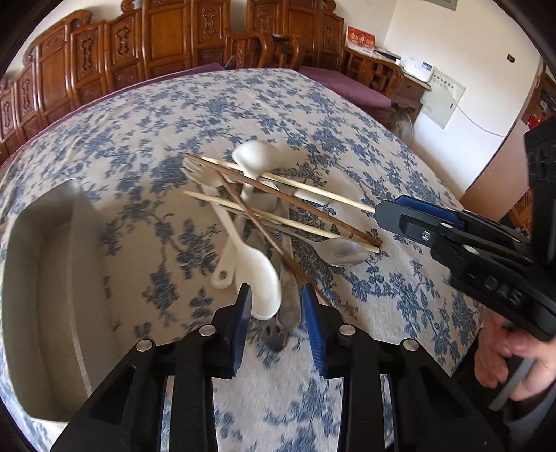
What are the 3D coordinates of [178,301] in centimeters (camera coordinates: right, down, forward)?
(-7.6, 5.0, 14.6)

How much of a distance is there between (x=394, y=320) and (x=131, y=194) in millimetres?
294

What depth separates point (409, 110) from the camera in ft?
3.91

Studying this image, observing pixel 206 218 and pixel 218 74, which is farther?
pixel 218 74

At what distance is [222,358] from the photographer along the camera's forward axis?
0.07 meters

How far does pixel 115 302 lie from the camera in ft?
0.44

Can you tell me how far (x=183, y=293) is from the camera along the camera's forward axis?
15.0 cm

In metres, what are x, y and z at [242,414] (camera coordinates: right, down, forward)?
(-0.024, 0.122, 0.108)

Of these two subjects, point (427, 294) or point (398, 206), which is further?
point (427, 294)

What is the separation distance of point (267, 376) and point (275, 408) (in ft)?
0.09

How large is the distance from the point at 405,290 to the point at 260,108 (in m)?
0.36

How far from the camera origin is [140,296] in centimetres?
14.1

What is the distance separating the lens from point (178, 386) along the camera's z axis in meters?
0.05

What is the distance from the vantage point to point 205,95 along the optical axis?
35.1cm

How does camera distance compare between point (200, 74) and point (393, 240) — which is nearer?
point (393, 240)

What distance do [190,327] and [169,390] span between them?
5.3cm

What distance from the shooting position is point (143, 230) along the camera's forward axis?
0.17 metres
